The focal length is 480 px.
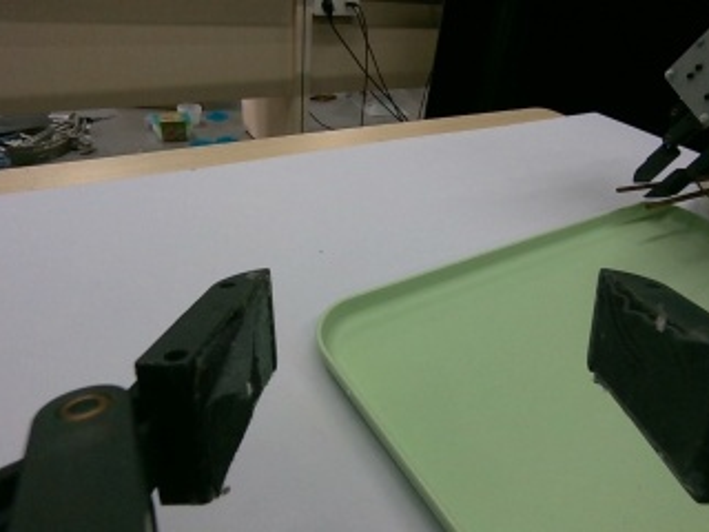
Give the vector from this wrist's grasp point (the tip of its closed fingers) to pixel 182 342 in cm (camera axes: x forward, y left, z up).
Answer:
(-4.0, 4.4, -0.4)

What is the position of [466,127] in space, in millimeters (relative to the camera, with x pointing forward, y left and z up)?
(625, -149, 183)

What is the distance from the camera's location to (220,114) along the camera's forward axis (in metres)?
2.434

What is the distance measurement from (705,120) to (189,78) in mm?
1577

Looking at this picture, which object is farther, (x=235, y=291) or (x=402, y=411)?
(x=402, y=411)

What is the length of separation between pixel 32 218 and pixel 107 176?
10.4cm

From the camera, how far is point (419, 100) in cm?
206.4

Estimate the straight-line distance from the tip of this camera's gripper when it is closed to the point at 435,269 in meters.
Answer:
0.201

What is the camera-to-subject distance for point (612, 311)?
8.9 cm

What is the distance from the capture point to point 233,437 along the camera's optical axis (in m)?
0.079

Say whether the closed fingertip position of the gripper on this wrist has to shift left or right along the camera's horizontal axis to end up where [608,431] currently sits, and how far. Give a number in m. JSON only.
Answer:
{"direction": "right", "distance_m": 0.106}

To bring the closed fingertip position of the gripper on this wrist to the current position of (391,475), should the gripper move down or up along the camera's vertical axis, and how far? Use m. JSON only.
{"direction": "down", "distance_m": 0.083}

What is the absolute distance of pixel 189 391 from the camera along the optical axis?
2.65 inches

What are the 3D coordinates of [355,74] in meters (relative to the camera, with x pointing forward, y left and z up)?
(1.799, -0.008, 0.715)

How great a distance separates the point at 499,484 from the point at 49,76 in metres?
1.705

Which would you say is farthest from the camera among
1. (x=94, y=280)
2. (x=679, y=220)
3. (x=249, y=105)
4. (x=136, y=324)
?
(x=249, y=105)

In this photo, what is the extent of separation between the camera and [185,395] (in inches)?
2.66

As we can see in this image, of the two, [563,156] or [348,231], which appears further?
[563,156]

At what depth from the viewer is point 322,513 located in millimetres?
193

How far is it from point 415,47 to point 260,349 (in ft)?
6.388

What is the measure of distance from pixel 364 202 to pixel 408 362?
178mm

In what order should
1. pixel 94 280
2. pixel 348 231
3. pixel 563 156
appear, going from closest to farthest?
pixel 94 280, pixel 348 231, pixel 563 156

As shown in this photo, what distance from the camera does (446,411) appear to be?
0.235 metres

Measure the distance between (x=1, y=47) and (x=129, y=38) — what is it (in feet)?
1.044

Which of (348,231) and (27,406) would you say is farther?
(348,231)

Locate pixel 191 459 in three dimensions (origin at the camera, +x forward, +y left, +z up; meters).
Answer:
(0.070, 0.023, -0.028)

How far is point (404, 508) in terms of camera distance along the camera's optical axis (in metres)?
0.195
